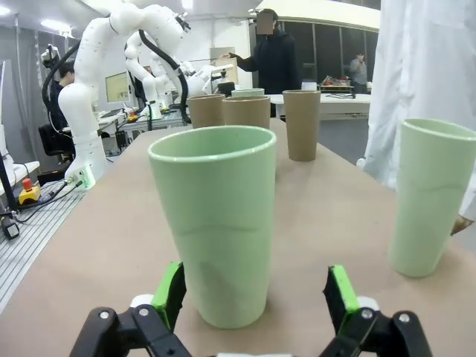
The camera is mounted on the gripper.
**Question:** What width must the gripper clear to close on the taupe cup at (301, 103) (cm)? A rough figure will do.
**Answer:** 7

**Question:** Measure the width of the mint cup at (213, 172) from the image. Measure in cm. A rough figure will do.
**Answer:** 7

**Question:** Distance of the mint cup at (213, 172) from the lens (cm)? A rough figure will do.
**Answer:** 15

